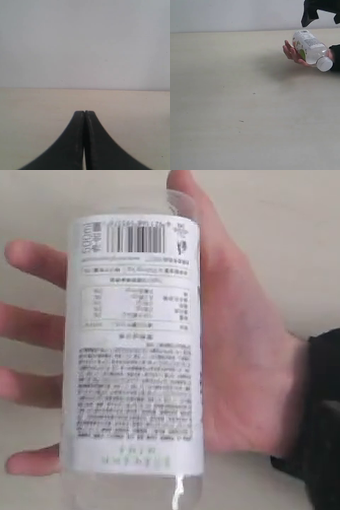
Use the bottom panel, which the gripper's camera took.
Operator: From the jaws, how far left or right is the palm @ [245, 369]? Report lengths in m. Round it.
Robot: It comes to 0.06 meters right.
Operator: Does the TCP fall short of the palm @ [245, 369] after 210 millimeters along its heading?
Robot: No
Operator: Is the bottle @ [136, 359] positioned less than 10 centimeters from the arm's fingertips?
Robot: Yes
